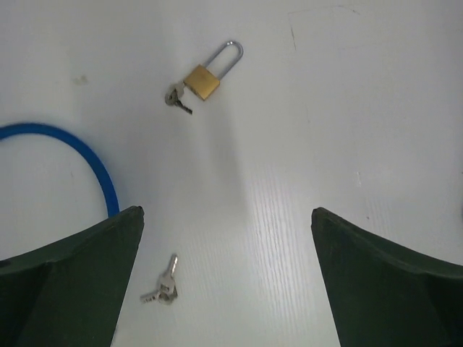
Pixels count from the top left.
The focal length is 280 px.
the small brass padlock width estimate - 1.0 in
